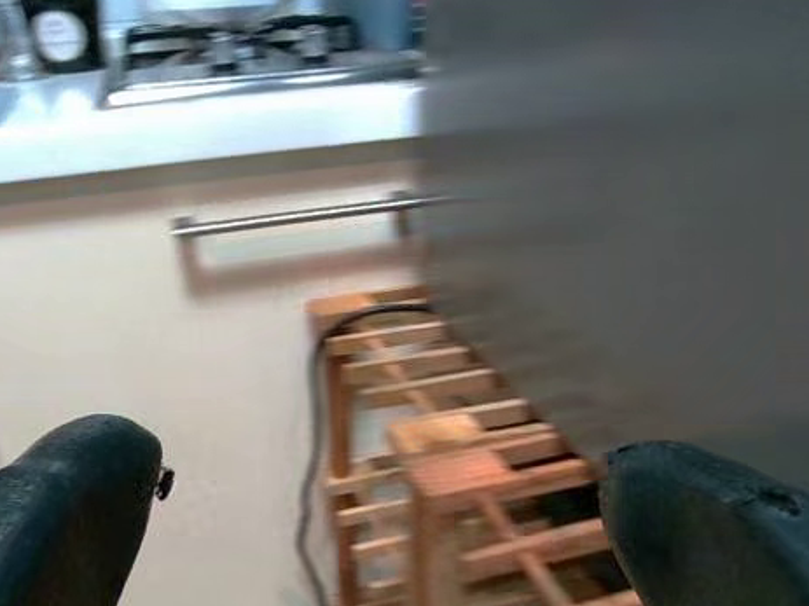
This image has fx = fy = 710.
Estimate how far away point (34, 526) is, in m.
0.07
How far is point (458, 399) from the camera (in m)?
0.49
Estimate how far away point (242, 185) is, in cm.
54.1
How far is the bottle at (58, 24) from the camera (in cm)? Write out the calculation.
Actual size ≈ 8.2 cm
Edges: (30, 26), (98, 22)
Size in the image = sqrt((98 - 30)^2 + (26 - 22)^2) = 68 px
Depth = focal length * actual size / size in the image = 710 * 8.2 / 68 = 85.6 cm
